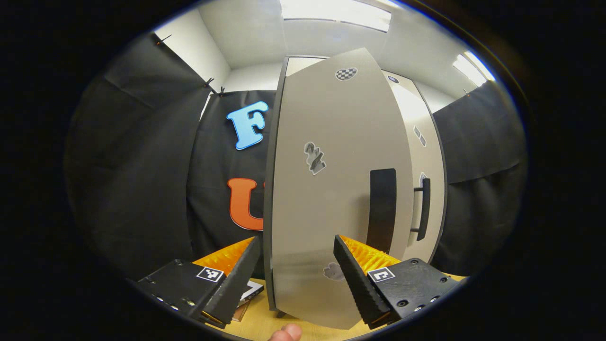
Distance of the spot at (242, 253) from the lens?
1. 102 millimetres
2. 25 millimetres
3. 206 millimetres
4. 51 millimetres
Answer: 1
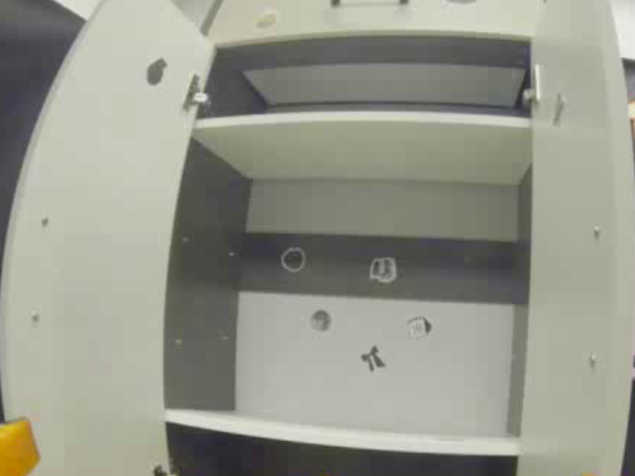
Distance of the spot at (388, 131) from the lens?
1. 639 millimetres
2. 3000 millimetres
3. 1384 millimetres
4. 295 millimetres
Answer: 1
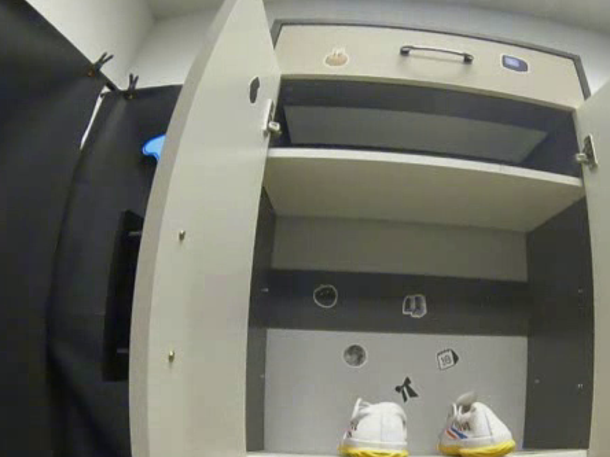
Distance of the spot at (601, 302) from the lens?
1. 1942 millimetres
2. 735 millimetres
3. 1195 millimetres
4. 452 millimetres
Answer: 4
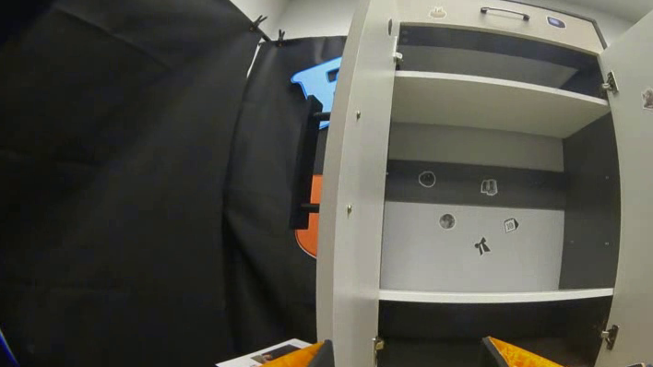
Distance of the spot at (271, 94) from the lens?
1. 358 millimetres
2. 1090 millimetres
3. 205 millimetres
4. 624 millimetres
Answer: 2
